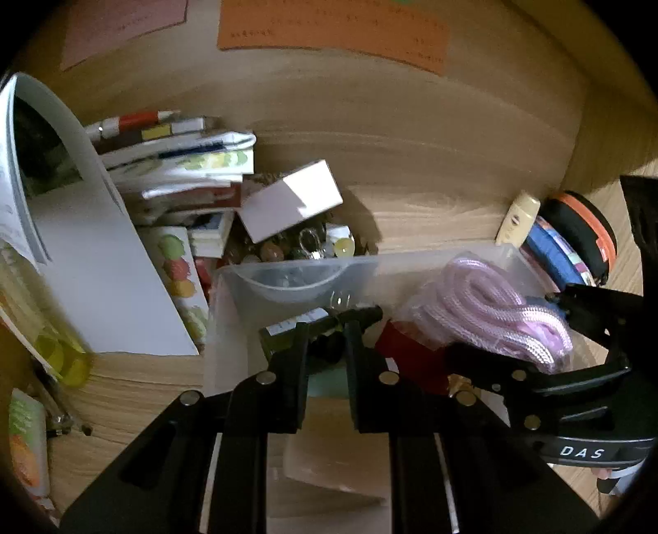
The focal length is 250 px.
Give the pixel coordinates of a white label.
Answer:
(288,327)

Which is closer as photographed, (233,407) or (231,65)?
(233,407)

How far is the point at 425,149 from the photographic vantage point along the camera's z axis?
0.235 m

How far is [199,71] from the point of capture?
0.465 feet

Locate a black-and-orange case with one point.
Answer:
(584, 230)

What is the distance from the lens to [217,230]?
5.56 inches

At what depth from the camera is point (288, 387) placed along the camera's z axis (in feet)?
0.252

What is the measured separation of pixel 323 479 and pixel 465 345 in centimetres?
9.7

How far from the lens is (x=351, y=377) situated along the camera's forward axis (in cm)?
8.3

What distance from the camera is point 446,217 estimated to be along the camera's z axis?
0.989 feet

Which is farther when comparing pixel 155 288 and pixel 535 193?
pixel 535 193

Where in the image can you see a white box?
[292, 201]

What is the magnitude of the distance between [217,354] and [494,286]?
0.565ft

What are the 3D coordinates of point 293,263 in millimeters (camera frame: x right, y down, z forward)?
(-22, -3, 163)

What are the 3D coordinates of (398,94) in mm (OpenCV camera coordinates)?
(67, -162, 191)

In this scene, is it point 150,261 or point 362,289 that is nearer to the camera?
point 150,261

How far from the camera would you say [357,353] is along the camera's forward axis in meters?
0.092

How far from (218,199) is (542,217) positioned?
44.1 centimetres

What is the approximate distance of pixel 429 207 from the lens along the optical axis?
0.945 ft

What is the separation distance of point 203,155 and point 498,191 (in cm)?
35.7
